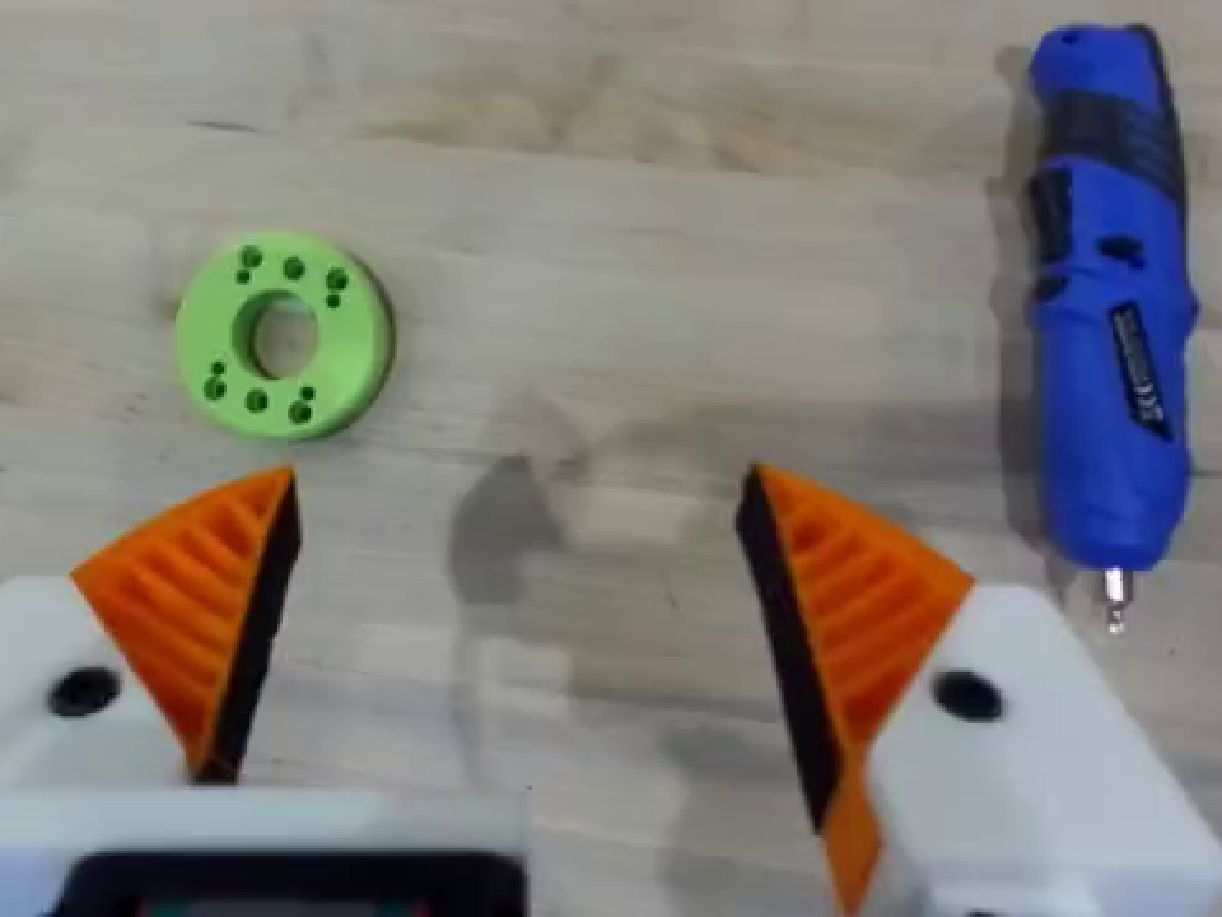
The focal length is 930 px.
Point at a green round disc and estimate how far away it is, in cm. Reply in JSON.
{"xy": [278, 266], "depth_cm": 38.8}
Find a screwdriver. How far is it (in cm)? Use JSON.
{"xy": [1116, 301], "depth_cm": 33.3}
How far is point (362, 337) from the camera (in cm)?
38.3
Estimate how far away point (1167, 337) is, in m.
0.331
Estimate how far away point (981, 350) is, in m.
0.376
